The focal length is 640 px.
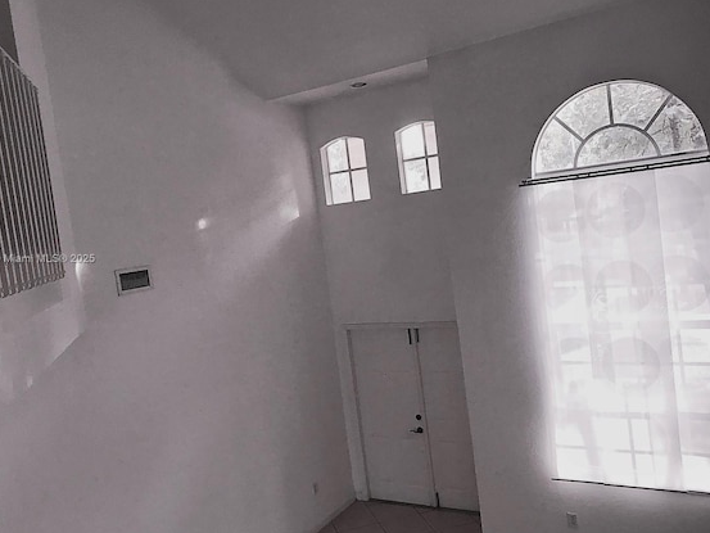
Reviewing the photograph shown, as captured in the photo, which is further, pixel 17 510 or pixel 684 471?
pixel 684 471

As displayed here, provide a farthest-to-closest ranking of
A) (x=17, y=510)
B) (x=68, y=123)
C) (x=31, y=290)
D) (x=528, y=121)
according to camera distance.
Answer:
(x=528, y=121) → (x=68, y=123) → (x=17, y=510) → (x=31, y=290)

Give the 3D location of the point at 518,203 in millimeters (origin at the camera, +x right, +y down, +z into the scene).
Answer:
(1270, -491, 5019)

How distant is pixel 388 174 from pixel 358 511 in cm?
347

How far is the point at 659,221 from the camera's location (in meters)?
4.56

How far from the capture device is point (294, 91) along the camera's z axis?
582 centimetres

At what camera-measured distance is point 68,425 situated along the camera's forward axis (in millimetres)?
3900

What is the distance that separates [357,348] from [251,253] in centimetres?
175

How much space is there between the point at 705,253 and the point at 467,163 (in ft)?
5.97

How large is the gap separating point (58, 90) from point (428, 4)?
2.59m

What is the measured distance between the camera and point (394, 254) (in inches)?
249

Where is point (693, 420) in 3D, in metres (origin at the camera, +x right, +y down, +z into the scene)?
(2.41, 1.10, 4.62)

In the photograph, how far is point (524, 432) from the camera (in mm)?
5233

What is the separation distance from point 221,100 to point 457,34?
2.03 meters

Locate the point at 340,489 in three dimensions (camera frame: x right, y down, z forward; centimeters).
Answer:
(-15, 232, 669)

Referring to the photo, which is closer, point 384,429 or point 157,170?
point 157,170

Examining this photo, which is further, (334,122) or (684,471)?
(334,122)

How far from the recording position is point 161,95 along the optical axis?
16.0 ft

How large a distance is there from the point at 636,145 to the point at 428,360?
2844 mm

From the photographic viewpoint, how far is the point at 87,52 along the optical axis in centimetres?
430

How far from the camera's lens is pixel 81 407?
157 inches

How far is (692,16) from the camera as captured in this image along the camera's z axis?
14.1 feet

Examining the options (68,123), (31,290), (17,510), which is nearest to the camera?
(31,290)
